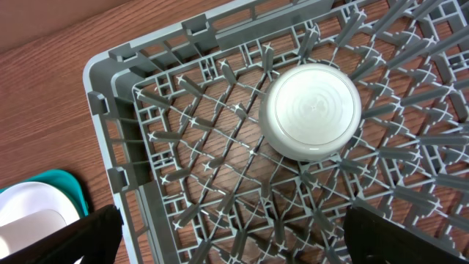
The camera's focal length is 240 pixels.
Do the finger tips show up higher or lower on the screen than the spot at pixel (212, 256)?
The finger tips are higher in the shot.
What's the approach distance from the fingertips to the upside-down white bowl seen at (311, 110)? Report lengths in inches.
6.6 in forward.
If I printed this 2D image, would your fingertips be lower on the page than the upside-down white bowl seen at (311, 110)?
Yes.
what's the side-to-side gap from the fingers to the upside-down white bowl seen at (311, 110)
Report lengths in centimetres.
Best guess: 8.3 cm to the right.
